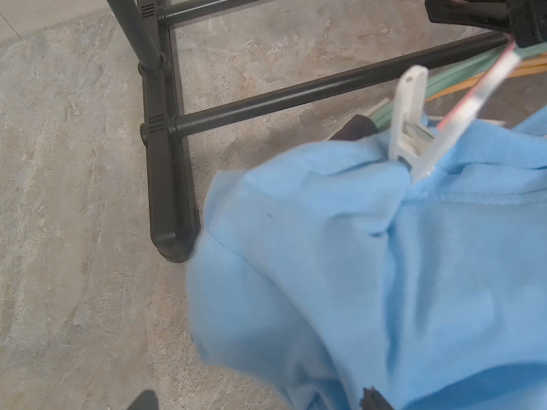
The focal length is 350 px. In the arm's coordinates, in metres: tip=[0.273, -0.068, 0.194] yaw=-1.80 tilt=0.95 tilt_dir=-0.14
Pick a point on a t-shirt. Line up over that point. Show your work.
T-shirt: pixel (530, 281)
Spot straight below the gripper: (293, 394)
Error right in the image ≈ 0.112 m
Error up in the image ≈ 0.042 m
Image right, in the arm's axes = (cos(yaw), sin(yaw)) = (cos(-1.80), sin(-1.80)) = (-0.227, -0.974)
Image up, in the arm's axes = (-sin(yaw), cos(yaw)) = (0.974, -0.227)
Move = error right × image right + error up × image up = 0.112 × (-0.227, -0.974) + 0.042 × (0.974, -0.227) = (0.015, -0.119) m
Target = tip + move = (0.273, -0.068) + (0.015, -0.119) = (0.288, -0.187) m
Length of the move = √(0.015² + (-0.119)²) = 0.120 m
Already lined up (within 0.02 m)? 0.120 ≥ 0.02, so no
